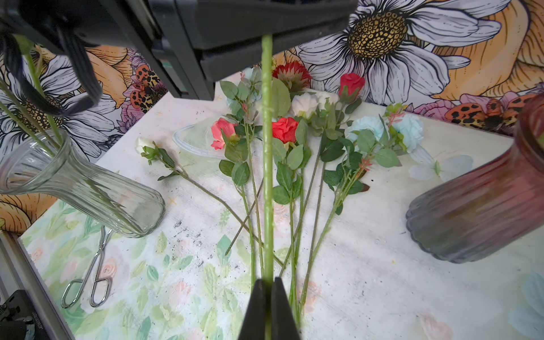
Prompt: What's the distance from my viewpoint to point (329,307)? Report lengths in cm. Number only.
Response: 29.4

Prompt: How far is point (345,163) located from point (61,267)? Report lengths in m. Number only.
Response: 0.632

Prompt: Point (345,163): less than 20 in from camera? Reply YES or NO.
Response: YES

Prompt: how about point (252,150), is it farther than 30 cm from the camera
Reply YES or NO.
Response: YES

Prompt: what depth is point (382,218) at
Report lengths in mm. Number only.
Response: 339

